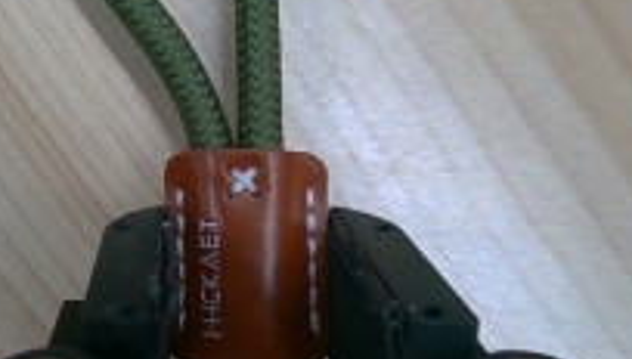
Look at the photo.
From the viewpoint of this shot, is the spot at pixel (97, 23) under 7 cm away? Write 1 for yes and 0 for no. Answer: 0
Which one is more distant from the lens: the spot at pixel (252, 230) or the spot at pixel (230, 54)? Answer: It would be the spot at pixel (230, 54).
Range to the spot at pixel (7, 78)? [cm] Answer: Roughly 11.3 cm.
How far does the spot at pixel (590, 261) lie from the point of view of this shot? [cm] Answer: I'd say 12.7 cm.
How far into the scene is the spot at pixel (503, 258), counting from the camera? [cm] Answer: The camera is 12.5 cm from the spot at pixel (503, 258).
Report the point-to-point distance between the spot at pixel (230, 54) and the spot at pixel (590, 261). [cm] Answer: 7.3 cm
How far is the spot at pixel (404, 246) from where the picture was taken? [cm] Answer: It's about 9.0 cm away.
